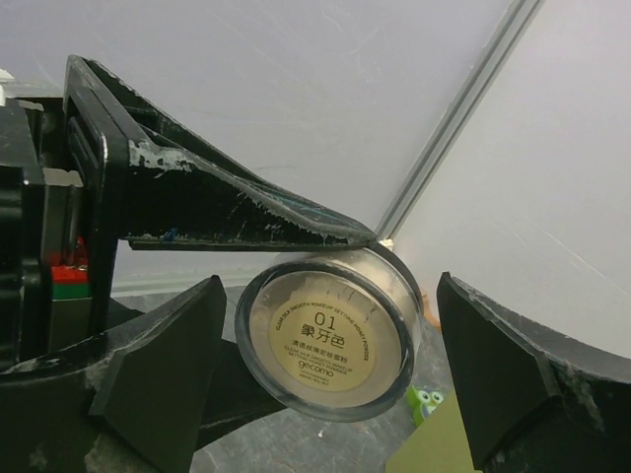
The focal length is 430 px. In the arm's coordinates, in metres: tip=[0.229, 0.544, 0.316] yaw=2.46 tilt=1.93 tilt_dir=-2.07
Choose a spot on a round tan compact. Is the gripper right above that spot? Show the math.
Round tan compact: at (329, 309)
Going straight down, the gripper lands at: (330, 285)
Gap right in the picture: about -0.001 m
Gap up in the picture: about -0.016 m
Picture right, in the arm's axes = (cos(yaw), sin(yaw)) = (cos(2.46), sin(2.46)) = (-0.777, 0.630)
Picture up, in the arm's axes = (-sin(yaw), cos(yaw)) = (-0.630, -0.777)
Move = gap right * picture right + gap up * picture up = -0.001 * (-0.777, 0.630) + (-0.016) * (-0.630, -0.777) = (0.011, 0.012) m
Target = tip + move = (0.229, 0.544) + (0.011, 0.012) = (0.240, 0.556) m
Length of the move = sqrt(0.011^2 + 0.012^2) = 0.016 m
Lined up (within 0.02 m)? 0.016 < 0.02, so yes
